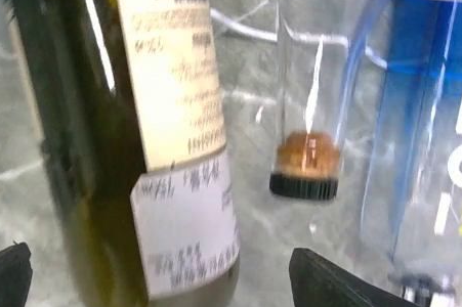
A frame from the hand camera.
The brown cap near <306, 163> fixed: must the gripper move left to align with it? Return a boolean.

False

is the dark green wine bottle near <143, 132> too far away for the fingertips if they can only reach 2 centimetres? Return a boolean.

True

